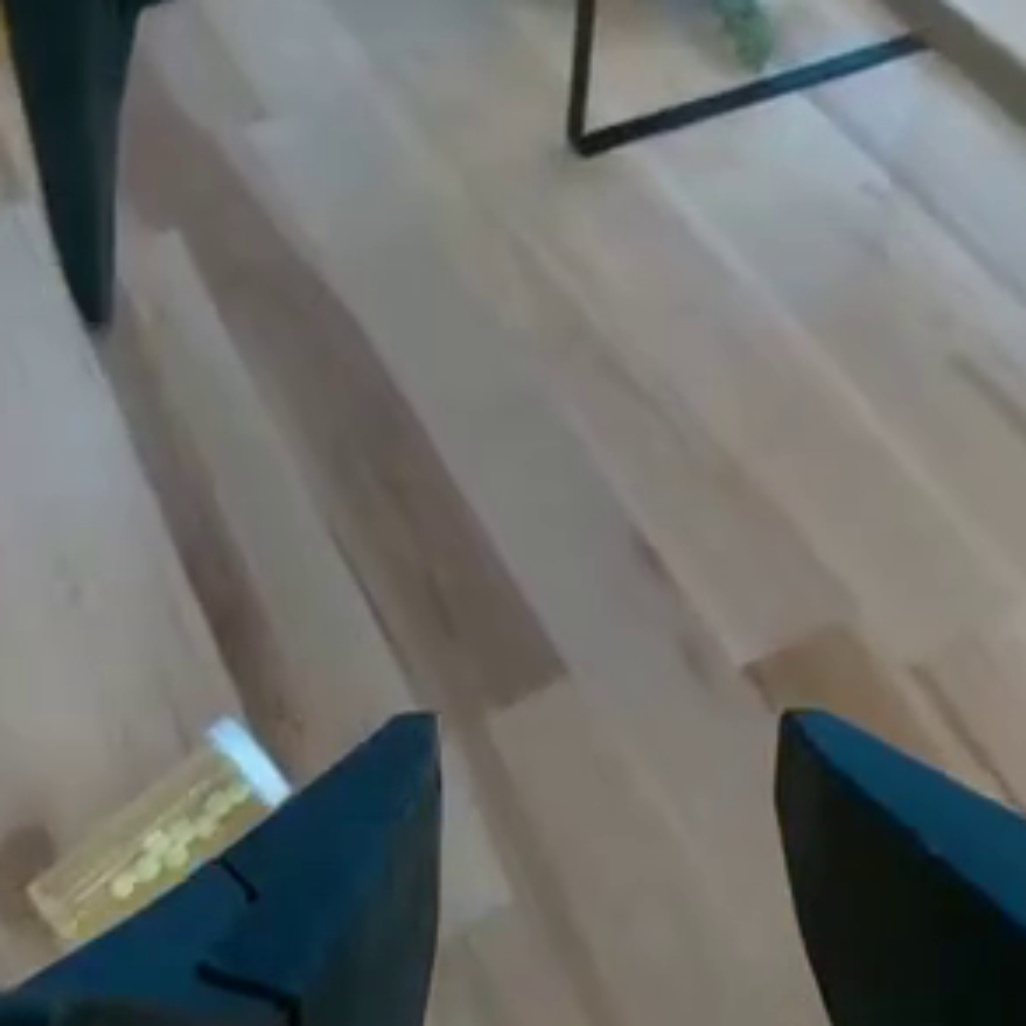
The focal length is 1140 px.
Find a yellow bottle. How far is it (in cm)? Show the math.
Location: (152, 831)
Edges: (49, 928), (265, 749)
Apparent size = √((265 − 49)² + (928 − 749)²) = 281 px
Real size ≈ 6.9 cm
Depth = focal length × real size ÷ apparent size = 1140 × 6.9 ÷ 281 = 28.0 cm
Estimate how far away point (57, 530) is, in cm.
34.7
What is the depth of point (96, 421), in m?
0.372
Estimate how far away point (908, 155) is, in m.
0.465
